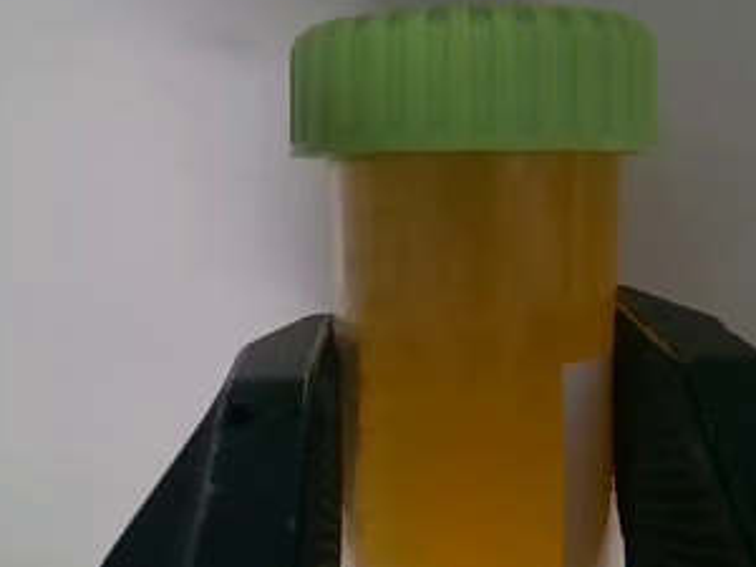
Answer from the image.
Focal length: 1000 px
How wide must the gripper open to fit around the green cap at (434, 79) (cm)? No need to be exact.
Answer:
About 1cm across.
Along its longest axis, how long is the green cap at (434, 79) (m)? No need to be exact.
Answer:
It comes to about 0.03m.
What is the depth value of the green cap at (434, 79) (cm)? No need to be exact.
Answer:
It's 8cm away.
